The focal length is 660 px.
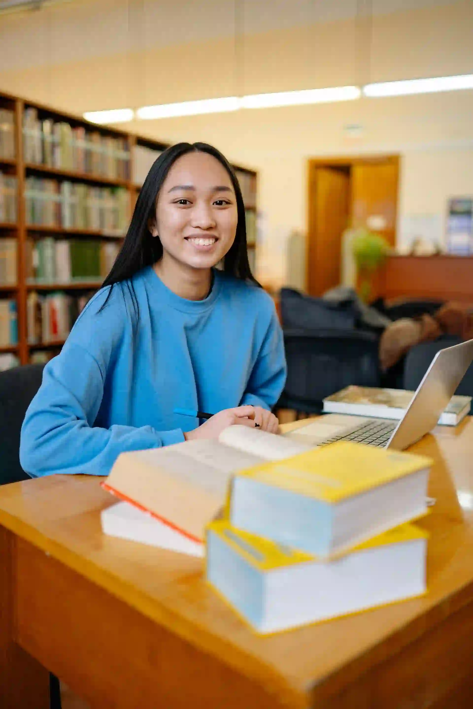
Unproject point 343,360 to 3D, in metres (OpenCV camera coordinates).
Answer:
(0.47, 0.03, 2.89)

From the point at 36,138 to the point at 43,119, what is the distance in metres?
0.23

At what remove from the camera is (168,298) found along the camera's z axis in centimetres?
131

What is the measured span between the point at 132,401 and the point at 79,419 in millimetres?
210

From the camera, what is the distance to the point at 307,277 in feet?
31.2

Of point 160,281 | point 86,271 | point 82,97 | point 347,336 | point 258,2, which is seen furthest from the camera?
point 82,97

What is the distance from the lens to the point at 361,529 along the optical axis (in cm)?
58

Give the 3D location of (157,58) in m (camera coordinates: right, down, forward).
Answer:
(-0.92, -3.44, 7.63)

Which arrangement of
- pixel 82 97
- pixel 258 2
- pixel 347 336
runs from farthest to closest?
pixel 82 97 → pixel 258 2 → pixel 347 336

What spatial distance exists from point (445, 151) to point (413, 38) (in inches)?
73.6

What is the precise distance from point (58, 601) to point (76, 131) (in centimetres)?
372

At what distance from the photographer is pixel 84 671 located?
78 cm

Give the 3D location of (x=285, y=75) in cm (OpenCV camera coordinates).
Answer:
(55, -312, 734)

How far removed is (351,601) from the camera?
593 mm

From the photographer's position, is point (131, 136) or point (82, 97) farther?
point (82, 97)

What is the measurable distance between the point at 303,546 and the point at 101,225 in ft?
13.3

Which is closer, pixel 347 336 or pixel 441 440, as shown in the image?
pixel 441 440

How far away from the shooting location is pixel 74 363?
1.10 m

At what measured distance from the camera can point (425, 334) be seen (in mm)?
3365

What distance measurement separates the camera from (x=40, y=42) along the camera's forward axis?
7688 mm

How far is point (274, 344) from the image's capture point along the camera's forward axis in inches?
60.0

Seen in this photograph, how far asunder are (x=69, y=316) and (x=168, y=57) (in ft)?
15.7

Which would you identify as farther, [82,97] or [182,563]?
[82,97]
